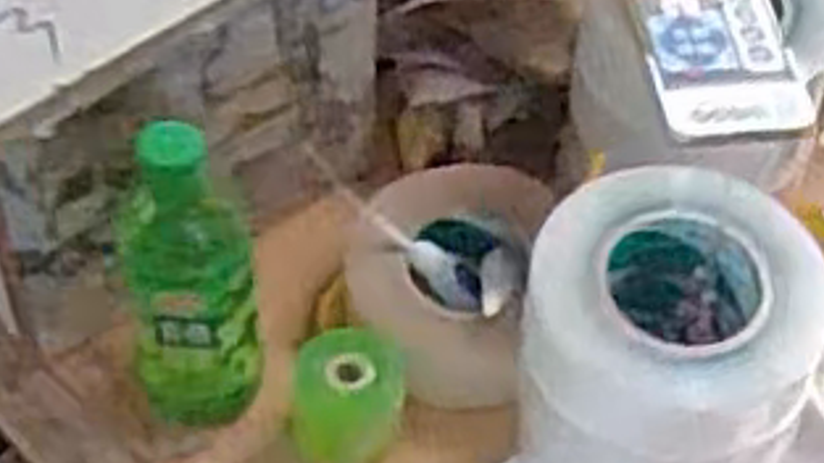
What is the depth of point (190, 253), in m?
0.76
